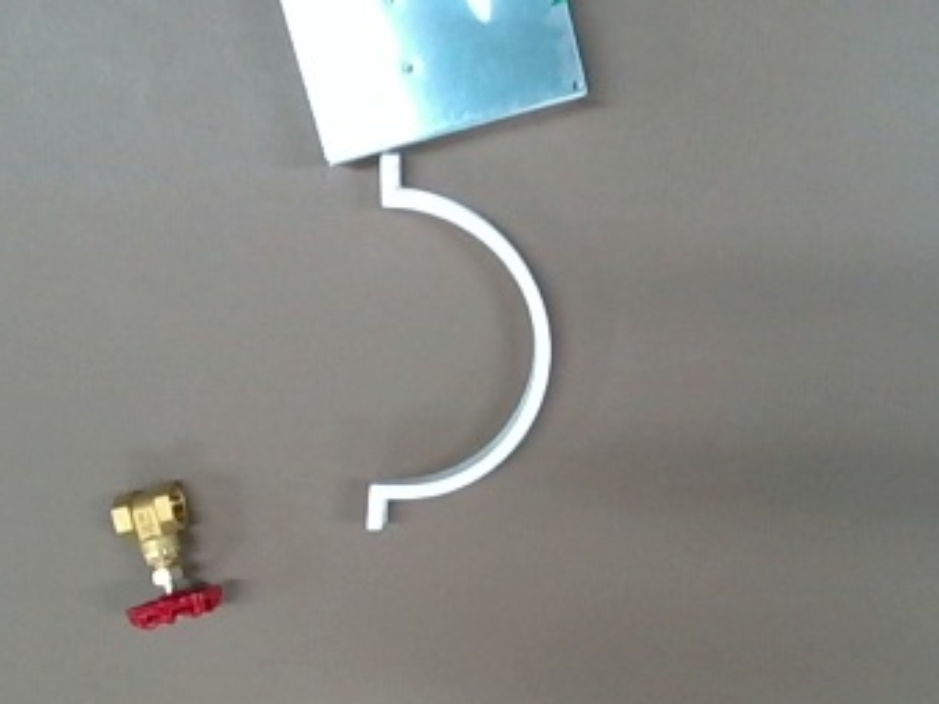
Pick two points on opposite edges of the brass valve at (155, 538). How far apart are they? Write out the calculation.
Physical size ≈ 7.2 cm
Edge pixels: (141, 488), (178, 616)
Size in pixels = √((178 − 141)² + (616 − 488)²) = 133 px
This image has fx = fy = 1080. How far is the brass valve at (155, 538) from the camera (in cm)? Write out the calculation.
Depth = focal length × physical size / size in pixels = 1080 × 7.2 / 133 = 58.5 cm
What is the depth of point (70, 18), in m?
0.55
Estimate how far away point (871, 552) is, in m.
0.60
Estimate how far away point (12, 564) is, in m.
0.61
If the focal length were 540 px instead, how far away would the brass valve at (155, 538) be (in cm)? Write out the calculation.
Depth = focal length × physical size / size in pixels = 540 × 7.2 / 133 = 29.2 cm
